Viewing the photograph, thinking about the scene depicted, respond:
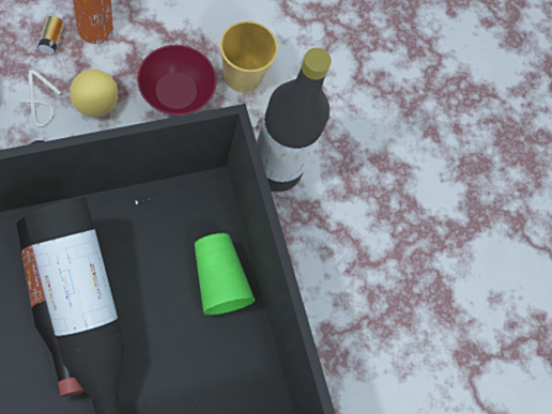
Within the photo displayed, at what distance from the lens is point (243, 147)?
3.324 feet

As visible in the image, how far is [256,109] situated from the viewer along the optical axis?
119.5cm

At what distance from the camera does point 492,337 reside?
1.128 m

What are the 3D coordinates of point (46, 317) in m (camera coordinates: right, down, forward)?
(-0.283, 0.136, 0.987)

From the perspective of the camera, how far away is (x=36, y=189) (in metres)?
1.046

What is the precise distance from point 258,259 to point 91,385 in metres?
0.270

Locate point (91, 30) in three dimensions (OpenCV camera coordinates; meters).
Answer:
(-0.264, -0.253, 1.154)

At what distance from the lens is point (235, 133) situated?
1.040m

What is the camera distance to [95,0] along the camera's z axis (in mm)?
1088

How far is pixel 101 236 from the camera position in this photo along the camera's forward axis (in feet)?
3.579

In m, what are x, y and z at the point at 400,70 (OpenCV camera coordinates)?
(0.189, -0.208, 1.254)

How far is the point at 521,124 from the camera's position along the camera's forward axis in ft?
4.105

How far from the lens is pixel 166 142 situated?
1.020 metres
